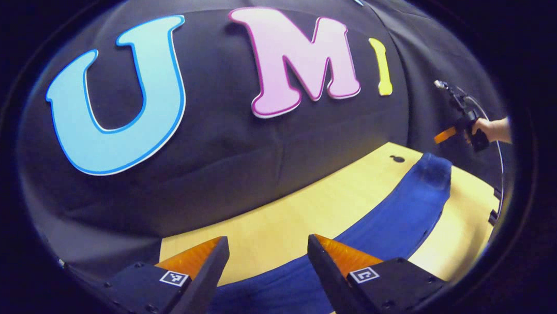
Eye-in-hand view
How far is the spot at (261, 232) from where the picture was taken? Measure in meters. It's about 0.413 m away.
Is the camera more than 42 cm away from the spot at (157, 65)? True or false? False
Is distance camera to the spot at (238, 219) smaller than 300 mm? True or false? False
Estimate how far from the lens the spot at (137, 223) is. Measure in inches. Its depth is about 12.2 in.
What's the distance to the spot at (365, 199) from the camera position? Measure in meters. Somewhere near 0.451 m.
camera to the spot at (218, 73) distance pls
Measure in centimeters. Around 25.2 cm.
